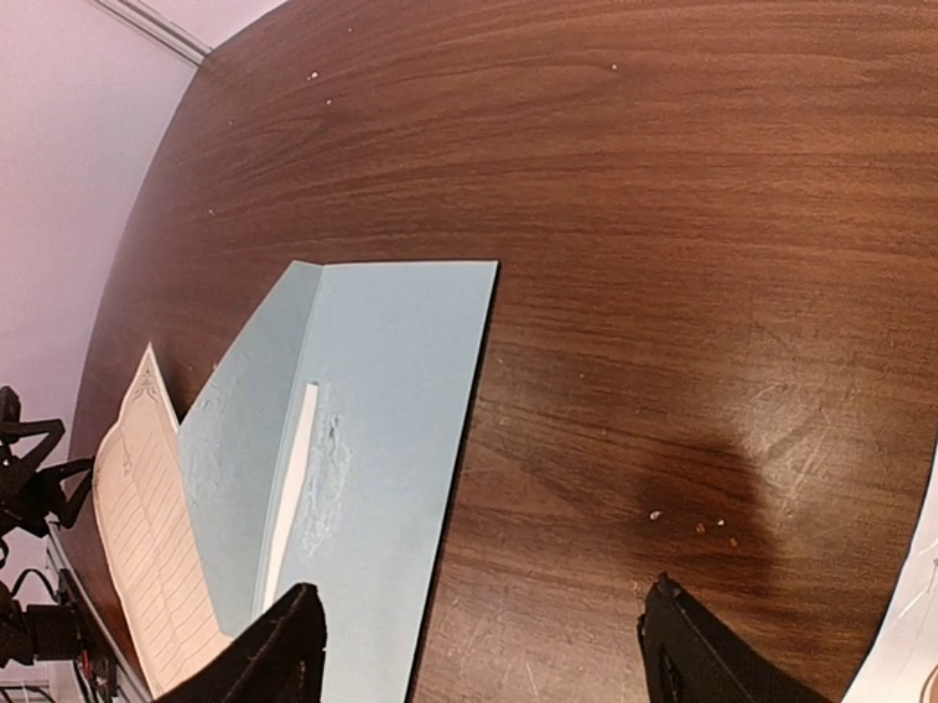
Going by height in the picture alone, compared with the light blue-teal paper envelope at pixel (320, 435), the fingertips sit lower.
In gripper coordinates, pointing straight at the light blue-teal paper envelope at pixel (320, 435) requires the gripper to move down.
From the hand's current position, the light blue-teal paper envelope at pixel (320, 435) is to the left.
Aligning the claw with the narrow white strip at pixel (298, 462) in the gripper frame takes 9.1 cm to the left and 6.0 cm down.
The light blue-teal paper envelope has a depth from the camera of 23.1 cm.
